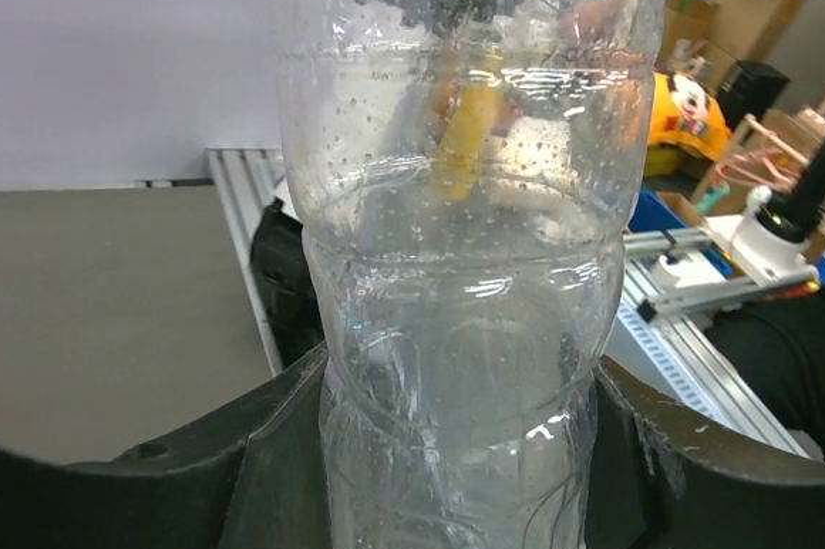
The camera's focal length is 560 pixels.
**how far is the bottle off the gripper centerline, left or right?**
Right by 0.001 metres

